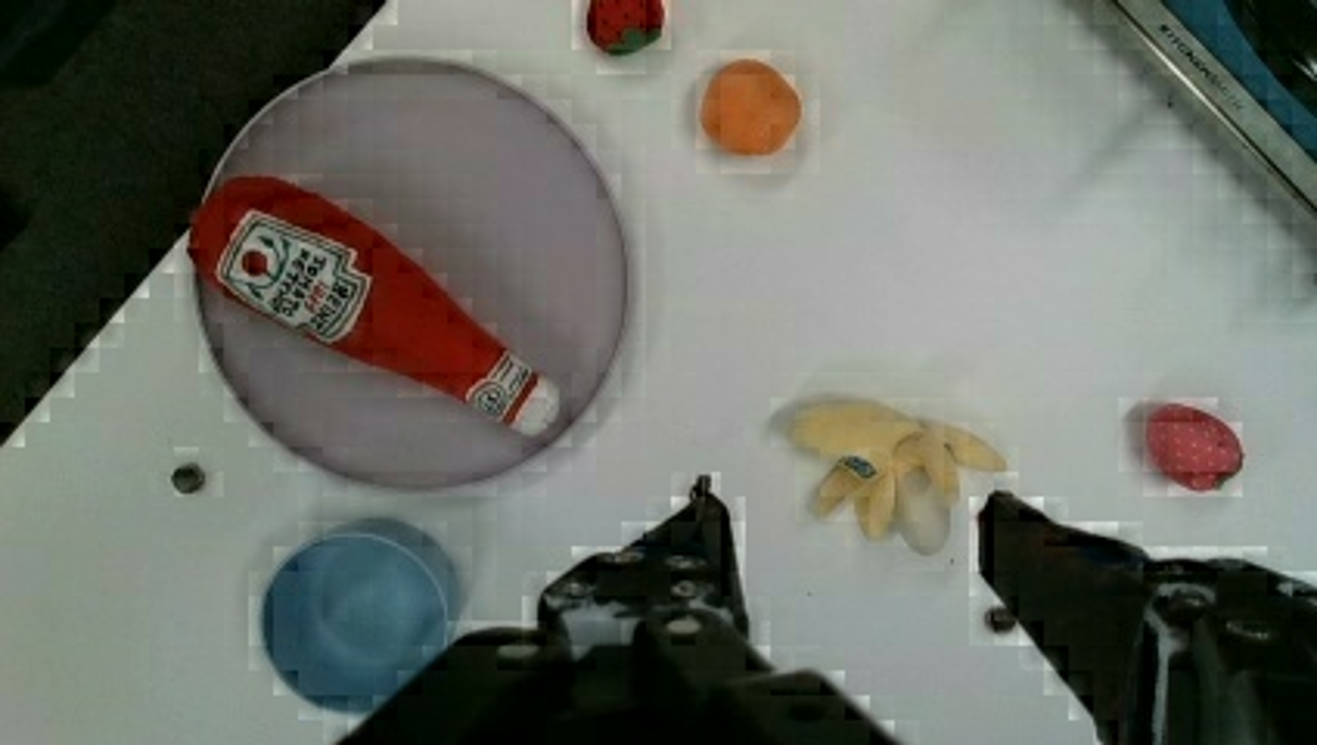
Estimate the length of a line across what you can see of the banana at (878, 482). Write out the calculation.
Real size: about 7.5 cm
Opposite edges: (863, 533), (900, 414)
Apparent size = sqrt((900 - 863)^2 + (533 - 414)^2) = 125 px
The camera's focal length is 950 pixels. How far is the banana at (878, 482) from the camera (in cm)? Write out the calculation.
Distance = focal length * real size / apparent size = 950 * 7.5 / 125 = 57.0 cm
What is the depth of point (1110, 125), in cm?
59.0
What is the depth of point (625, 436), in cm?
58.1
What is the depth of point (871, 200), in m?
0.585
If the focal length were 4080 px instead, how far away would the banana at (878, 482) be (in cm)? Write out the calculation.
Distance = focal length * real size / apparent size = 4080 * 7.5 / 125 = 244.8 cm
